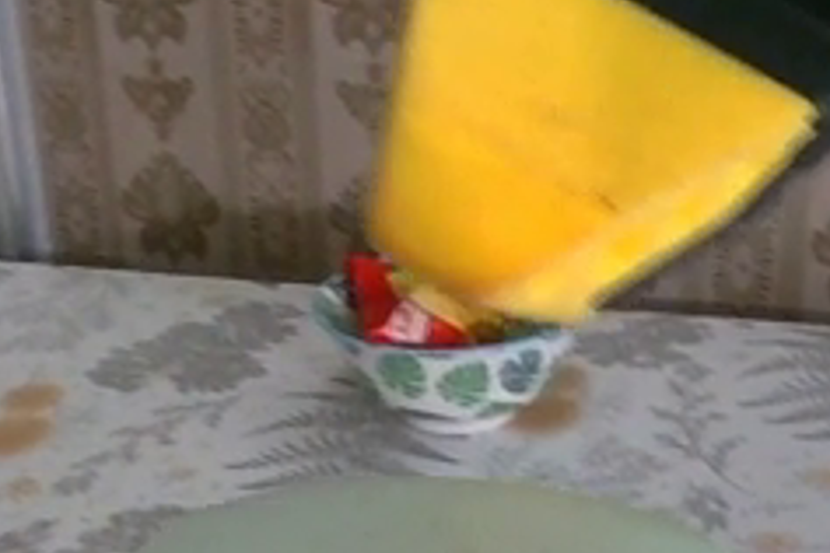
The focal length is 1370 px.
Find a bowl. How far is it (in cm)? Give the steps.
Pixel: (457, 390)
Endpoints: (333, 342), (541, 389)
Apparent size = √((541 − 333)² + (389 − 342)²) = 213 px
Real size ≈ 9.0 cm
Distance = focal length × real size / apparent size = 1370 × 9.0 / 213 = 57.9 cm
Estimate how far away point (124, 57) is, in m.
0.83
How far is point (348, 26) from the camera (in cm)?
77.5
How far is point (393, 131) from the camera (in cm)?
15.7
